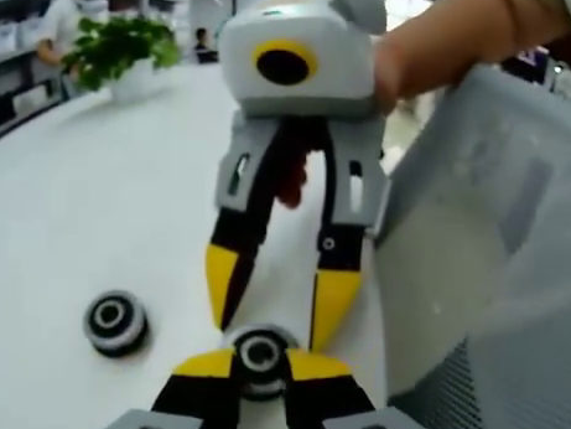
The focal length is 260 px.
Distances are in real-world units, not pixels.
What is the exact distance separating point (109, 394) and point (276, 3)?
0.721 feet

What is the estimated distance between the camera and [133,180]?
0.913ft

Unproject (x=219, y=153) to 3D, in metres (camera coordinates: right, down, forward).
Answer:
(-0.088, -0.084, 0.343)

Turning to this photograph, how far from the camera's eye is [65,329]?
0.12m

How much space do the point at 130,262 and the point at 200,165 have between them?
0.17 metres

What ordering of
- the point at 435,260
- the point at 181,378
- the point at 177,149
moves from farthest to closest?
the point at 177,149
the point at 435,260
the point at 181,378

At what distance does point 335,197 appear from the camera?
0.424 feet

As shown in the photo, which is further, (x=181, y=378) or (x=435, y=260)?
(x=435, y=260)

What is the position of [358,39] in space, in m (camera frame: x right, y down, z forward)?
(0.034, -0.076, 0.094)

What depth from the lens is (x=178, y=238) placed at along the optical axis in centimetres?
20.8

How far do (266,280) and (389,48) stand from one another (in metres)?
0.21

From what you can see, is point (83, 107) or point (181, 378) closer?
point (181, 378)

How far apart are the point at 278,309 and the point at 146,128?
0.43 metres

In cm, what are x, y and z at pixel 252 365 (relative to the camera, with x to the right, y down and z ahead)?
(-1.5, 7.5, 11.6)

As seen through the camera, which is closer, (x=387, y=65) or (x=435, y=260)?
(x=387, y=65)

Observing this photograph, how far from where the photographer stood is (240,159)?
0.15 meters

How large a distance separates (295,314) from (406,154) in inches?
7.49

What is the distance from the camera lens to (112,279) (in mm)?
164

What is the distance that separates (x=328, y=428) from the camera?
0.05 metres

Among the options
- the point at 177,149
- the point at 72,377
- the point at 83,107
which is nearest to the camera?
the point at 72,377

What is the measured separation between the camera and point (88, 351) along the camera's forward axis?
0.12 metres

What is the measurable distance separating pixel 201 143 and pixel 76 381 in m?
0.34

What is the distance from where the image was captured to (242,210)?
14.2cm
